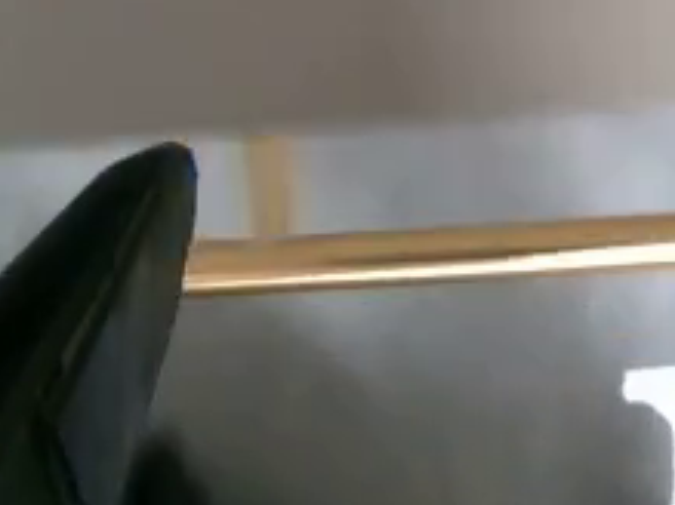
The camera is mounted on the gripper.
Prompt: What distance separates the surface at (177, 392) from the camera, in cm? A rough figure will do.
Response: That's 68 cm.

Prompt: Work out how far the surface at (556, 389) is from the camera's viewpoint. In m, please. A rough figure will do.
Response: It's roughly 0.64 m from the lens.

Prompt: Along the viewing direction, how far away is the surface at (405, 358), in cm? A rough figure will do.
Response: About 65 cm from the camera.

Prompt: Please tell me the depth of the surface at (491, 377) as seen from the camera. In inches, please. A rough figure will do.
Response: Estimated at 25 in.

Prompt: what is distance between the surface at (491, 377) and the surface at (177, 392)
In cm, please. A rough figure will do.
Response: ~20 cm

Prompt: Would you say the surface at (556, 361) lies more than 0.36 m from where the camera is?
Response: yes

